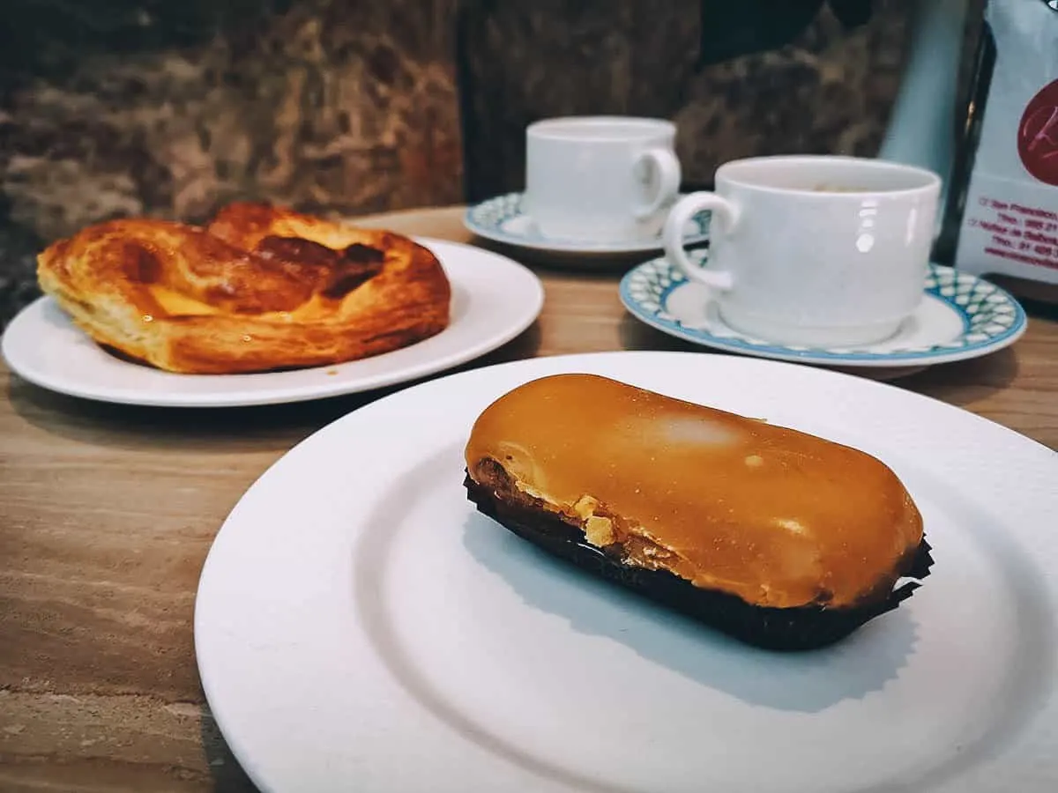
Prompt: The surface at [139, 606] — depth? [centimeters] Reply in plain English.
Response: In this image, the depth of the surface at [139, 606] is roughly 30.0 centimeters.

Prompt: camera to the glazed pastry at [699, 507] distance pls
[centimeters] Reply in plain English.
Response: The camera sees the glazed pastry at [699, 507] at a depth of 28.1 centimeters.

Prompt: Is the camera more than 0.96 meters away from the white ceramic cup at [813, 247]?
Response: no

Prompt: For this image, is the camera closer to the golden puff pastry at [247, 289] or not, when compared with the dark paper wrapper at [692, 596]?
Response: no

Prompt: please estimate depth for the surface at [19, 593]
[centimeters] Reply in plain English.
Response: The estimated depth of the surface at [19, 593] from the camera is 30.2 centimeters.

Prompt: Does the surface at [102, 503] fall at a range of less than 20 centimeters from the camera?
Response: no

